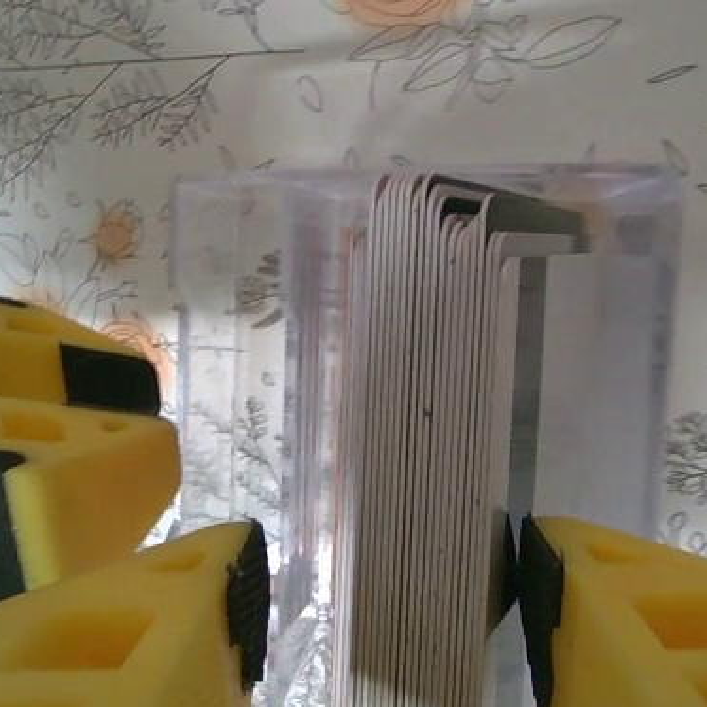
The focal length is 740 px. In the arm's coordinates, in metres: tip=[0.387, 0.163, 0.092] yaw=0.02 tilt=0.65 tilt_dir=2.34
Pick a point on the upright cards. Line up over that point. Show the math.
Upright cards: pixel (418, 445)
Spot straight below the gripper: (394, 552)
Offset right in the image ≈ 0.003 m
Offset up in the image ≈ 0.015 m
Image right, in the arm's axes = (cos(yaw), sin(yaw)) = (cos(0.02), sin(0.02)) = (1.000, 0.020)
Image up, in the arm's axes = (-sin(yaw), cos(yaw)) = (-0.020, 1.000)
Move = offset right · image right + offset up · image up = 0.003 · (1.000, 0.020) + 0.015 · (-0.020, 1.000) = (0.003, 0.015) m
Target = tip + move = (0.387, 0.163) + (0.003, 0.015) = (0.390, 0.178) m
Length of the move = √(0.003² + 0.015²) = 0.015 m
Lined up already (within 0.02 m)? 0.015 < 0.02, so yes
